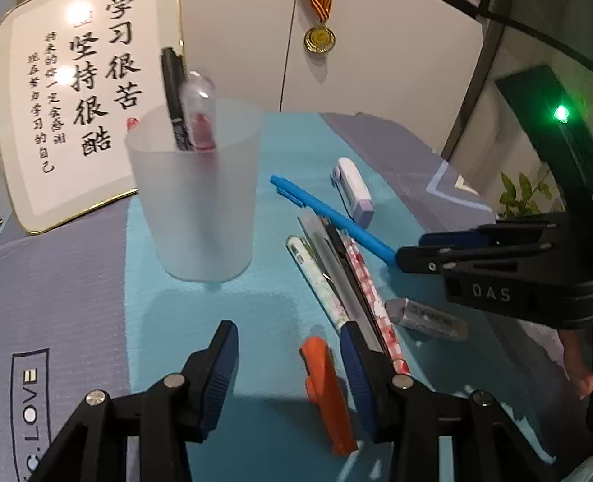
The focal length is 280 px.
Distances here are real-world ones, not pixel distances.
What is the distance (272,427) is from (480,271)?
0.406 ft

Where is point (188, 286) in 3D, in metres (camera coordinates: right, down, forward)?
(-0.069, 0.029, 0.166)

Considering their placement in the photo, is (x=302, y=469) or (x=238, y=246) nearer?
(x=302, y=469)

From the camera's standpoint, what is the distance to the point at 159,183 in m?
0.112

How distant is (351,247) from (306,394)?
10.8 cm

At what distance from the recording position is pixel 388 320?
0.523 ft

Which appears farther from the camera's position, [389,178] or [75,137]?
[389,178]

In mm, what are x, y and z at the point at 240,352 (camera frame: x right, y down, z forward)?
(-31, 61, 142)

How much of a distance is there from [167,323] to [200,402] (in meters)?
0.096

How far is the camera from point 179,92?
13.2cm

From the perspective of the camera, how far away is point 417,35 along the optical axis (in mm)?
475

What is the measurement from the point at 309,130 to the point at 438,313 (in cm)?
27.8

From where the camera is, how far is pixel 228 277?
0.172 meters

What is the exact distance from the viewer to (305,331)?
157 millimetres

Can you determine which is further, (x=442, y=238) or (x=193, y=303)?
(x=442, y=238)

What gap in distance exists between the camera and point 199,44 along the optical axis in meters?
0.405

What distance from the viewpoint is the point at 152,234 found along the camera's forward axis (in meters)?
0.150
